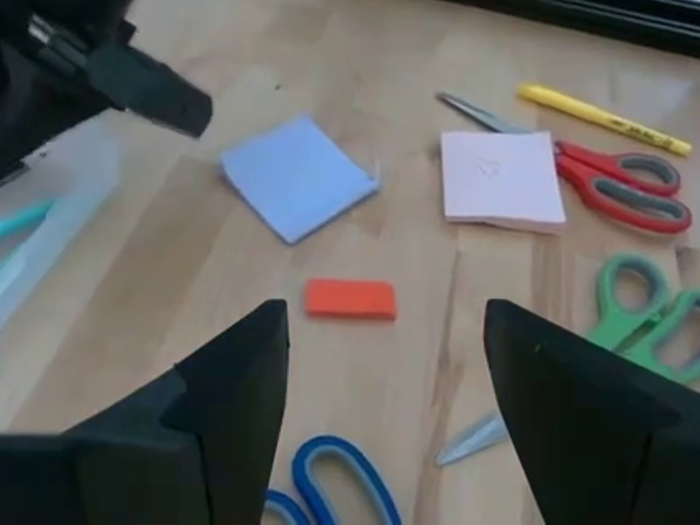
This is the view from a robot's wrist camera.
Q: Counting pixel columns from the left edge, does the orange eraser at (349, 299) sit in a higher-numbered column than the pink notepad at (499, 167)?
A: no
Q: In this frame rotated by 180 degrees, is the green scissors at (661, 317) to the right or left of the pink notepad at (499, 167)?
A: left
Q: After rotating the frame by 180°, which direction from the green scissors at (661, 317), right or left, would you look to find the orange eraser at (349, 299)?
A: right
